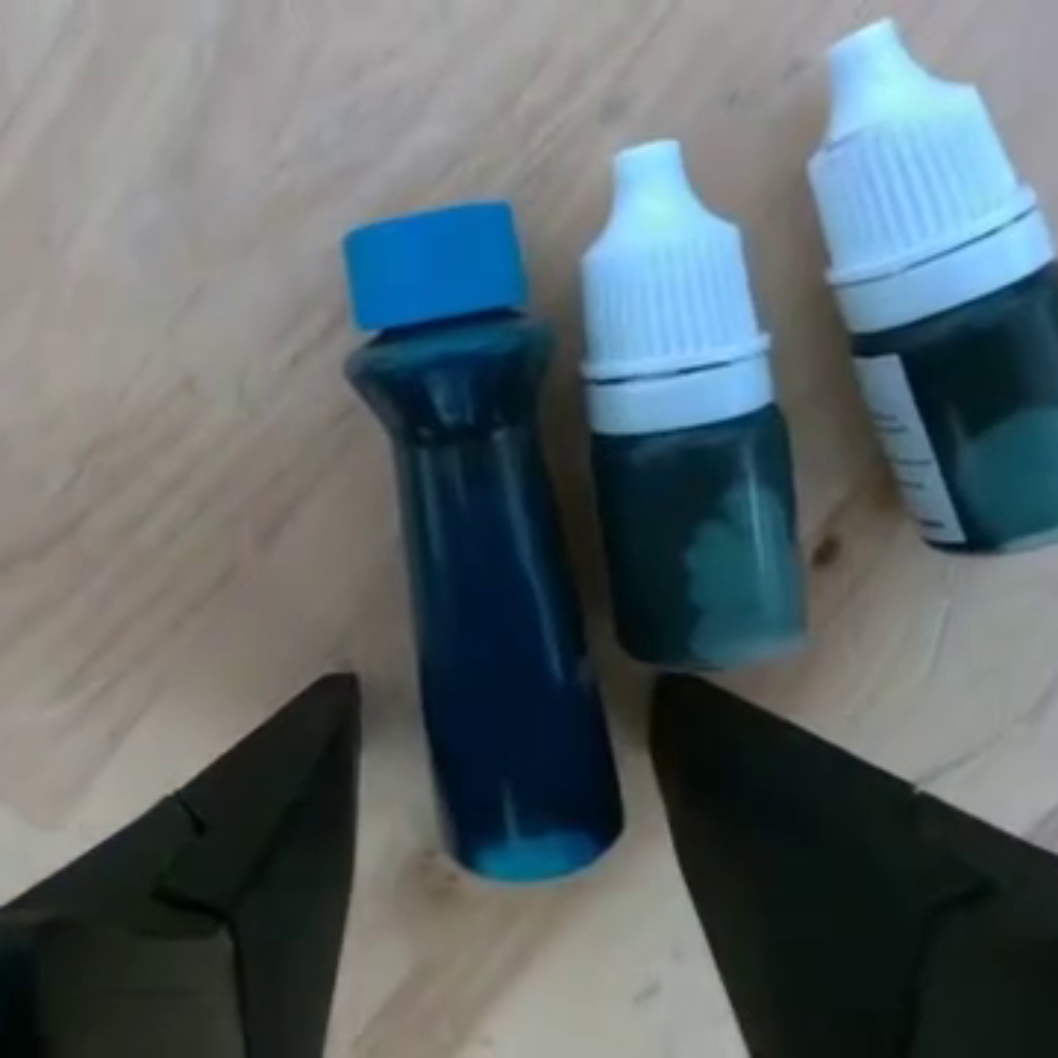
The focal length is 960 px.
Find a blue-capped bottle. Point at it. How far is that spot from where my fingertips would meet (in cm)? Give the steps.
Where the fingertips would meet: pixel (505, 705), depth ≈ 11.0 cm
Blue-capped bottle: pixel (480, 559), depth ≈ 8.8 cm
Forward = object depth − fingertip depth = 8.8 − 11.0 = -2.2 cm
Right of the fingertips ≈ -0.4 cm
Down from the fingertips ≈ -1.7 cm
Total distance = √(forward² + right² + down²) = √((-2.2)² + (-0.4)² + (-1.7)²) = 2.8 cm
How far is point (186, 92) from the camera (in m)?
0.094
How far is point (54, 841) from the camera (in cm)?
12.0
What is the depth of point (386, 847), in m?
0.116
